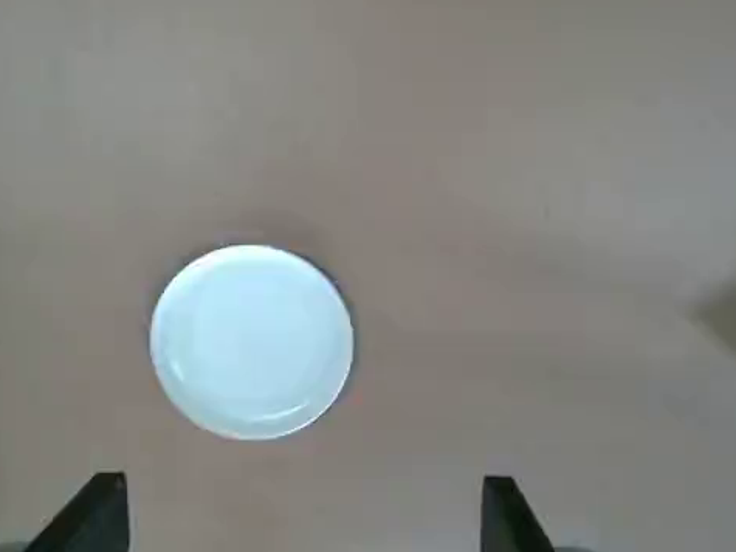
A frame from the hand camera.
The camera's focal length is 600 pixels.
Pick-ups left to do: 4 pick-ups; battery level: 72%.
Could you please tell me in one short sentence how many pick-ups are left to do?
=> There are 4 pick-ups left to do.
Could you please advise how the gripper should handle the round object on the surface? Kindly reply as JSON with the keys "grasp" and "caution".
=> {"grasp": "pinch the rim gently", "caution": "keep it level and avoid dropping it, as it may be breakable"}
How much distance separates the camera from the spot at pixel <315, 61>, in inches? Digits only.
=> 20.7
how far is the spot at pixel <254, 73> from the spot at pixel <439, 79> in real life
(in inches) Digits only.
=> 6.4
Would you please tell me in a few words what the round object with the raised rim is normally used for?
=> Serving or holding food
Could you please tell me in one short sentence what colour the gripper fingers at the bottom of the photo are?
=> The gripper fingers are black.
